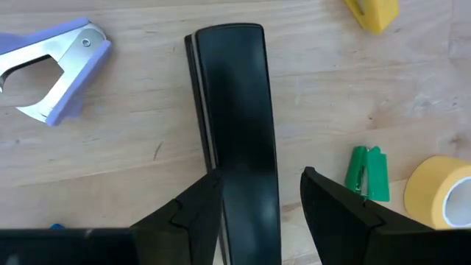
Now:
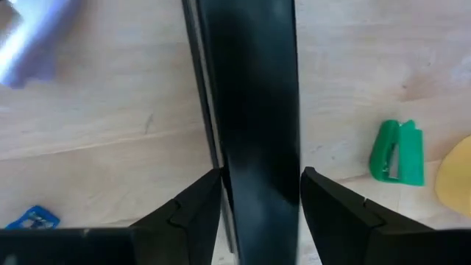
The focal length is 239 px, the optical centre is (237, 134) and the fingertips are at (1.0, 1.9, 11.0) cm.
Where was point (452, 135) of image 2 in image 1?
[414, 159]
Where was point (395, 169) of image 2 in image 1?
[365, 188]
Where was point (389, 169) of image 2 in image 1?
[361, 188]
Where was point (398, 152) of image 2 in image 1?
[367, 173]
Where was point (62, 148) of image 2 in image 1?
[81, 173]
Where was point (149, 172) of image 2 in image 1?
[155, 194]
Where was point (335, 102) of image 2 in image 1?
[314, 131]
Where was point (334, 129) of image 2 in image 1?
[314, 154]
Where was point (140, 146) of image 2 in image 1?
[149, 171]
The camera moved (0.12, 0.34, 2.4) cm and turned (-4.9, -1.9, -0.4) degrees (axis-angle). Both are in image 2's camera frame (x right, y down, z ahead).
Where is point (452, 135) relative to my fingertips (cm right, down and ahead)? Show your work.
In image 1: (414, 159)
Lens distortion: small
Without the rotation = (414, 159) rotated by (4.9, 1.9, 0.4) degrees = (425, 140)
Disparity in x = 425 - 452 = -27 px
Pixels from centre = 425 - 237 = 188 px
Depth = (focal length · move right - pixels from centre · move ahead) / disparity = (239 · 0.12 - 188 · 2.4) / (-27) = (28.68 - 451.2) / (-27) = -422.52 / (-27) = 15.6 cm
Right of the camera ≈ 14.3 cm
Down from the camera ≈ 0.1 cm
Offset = (right, down, depth) - fingertips = (14.3, 0.1, 15.6) - (1.0, 1.9, 11.0) = (13.3, -1.8, 4.6) cm
If I closed now, would that point be between the fingertips? no
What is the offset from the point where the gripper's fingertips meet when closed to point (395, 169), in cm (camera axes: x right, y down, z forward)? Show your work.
In image 1: (365, 188)
Lens distortion: small
Without the rotation = (365, 188) rotated by (4.9, 1.9, 0.4) degrees = (373, 169)
Disparity in x = 373 - 395 = -22 px
Pixels from centre = 373 - 237 = 136 px
Depth = (focal length · move right - pixels from centre · move ahead) / disparity = (239 · 0.12 - 136 · 2.4) / (-22) = (28.68 - 326.4) / (-22) = -297.72 / (-22) = 13.5 cm
Right of the camera = (x - centre x) · depth / focal length = (395 - 237) · 13.5 / 239 = 8.9 cm
Down from the camera = (y - centre y) · depth / focal length = (169 - 134) · 13.5 / 239 = 2.0 cm
Offset = (right, down, depth) - fingertips = (8.9, 2.0, 13.5) - (1.0, 1.9, 11.0) = (7.9, 0.1, 2.5) cm
If I closed now, would that point be between the fingertips? no
